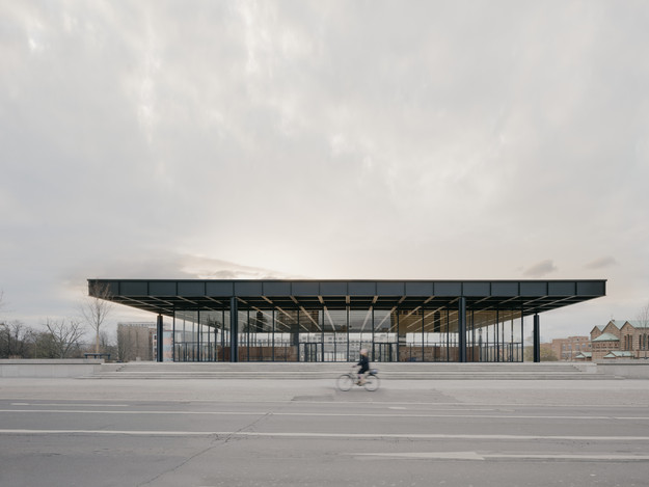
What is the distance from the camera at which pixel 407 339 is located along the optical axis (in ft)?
136

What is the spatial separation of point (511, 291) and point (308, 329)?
3278 centimetres

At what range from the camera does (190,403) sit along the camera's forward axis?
1617cm

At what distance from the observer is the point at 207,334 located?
4616 cm

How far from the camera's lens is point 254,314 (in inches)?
1838

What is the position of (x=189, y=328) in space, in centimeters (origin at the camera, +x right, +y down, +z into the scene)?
(-1187, 754, 4664)

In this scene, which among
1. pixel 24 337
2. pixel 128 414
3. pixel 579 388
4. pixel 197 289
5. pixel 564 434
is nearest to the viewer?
pixel 564 434

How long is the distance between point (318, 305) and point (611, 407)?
1109 inches

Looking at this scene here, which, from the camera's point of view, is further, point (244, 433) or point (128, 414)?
point (128, 414)

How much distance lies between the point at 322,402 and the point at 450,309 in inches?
1094

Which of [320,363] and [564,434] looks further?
[320,363]

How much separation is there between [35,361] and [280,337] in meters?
18.8

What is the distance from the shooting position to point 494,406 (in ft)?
50.3

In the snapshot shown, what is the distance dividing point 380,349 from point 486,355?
9776mm

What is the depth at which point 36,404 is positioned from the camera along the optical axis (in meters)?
16.2

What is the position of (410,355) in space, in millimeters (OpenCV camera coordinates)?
(6710, 8736, 40295)

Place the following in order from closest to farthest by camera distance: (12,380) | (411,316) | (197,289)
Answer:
(12,380), (197,289), (411,316)

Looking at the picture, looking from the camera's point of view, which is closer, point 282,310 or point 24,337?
point 282,310

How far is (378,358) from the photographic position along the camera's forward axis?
3979 cm

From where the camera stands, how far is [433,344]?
40711 mm

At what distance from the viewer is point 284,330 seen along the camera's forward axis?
52230 millimetres

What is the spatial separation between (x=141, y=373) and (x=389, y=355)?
18.6 m

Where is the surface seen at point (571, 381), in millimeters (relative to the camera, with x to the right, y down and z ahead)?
(12397, 6942, 25649)
